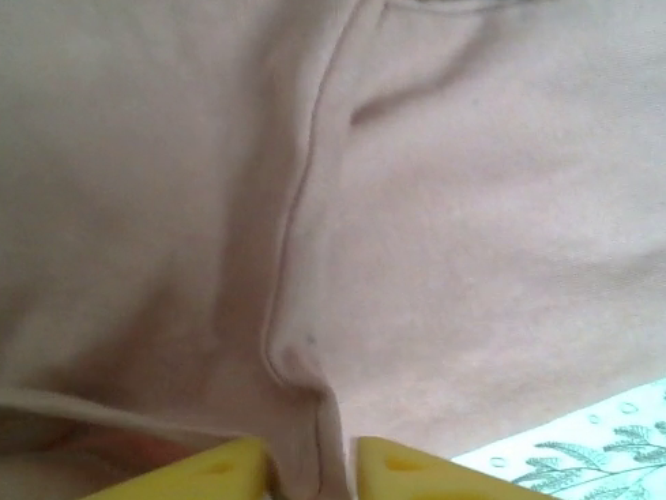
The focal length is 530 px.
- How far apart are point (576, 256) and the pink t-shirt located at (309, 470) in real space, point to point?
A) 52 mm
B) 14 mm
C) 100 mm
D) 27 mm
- C
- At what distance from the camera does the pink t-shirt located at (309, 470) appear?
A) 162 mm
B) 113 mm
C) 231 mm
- B
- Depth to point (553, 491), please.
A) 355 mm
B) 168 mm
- B
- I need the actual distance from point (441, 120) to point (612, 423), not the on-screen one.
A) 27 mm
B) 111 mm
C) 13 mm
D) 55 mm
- B
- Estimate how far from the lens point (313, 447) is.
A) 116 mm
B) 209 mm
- A
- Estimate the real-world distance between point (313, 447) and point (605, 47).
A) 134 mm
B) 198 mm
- A
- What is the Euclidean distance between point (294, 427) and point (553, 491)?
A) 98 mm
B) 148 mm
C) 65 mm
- A
